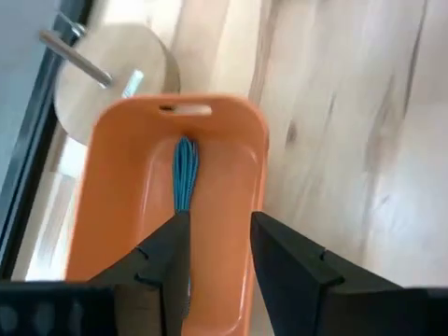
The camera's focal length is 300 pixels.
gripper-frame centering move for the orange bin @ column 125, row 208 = left by 75 millimeters, then down by 80 millimeters
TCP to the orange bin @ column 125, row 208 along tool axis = 169 millimeters
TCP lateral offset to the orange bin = left by 75 millimeters
